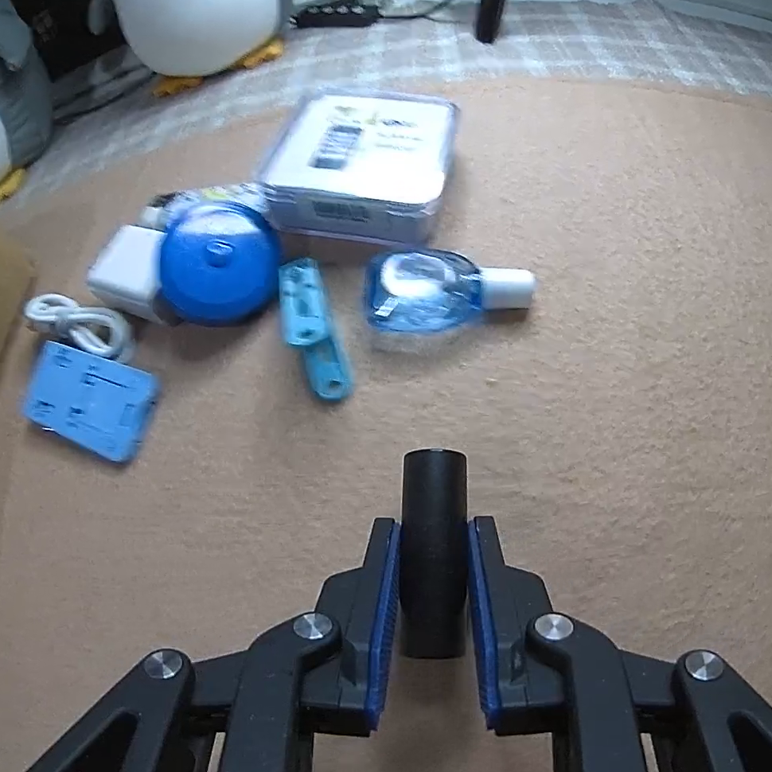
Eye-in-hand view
Q: gripper aperture needed for the teal clip? In meters, please.
A: 0.015 m.
Q: Checking: how far is the teal clip from my camera right now? In meters, please.
A: 0.154 m.
Q: Depth comparison between the blue round disc and the black cylinder: which is farther?
A: The blue round disc.
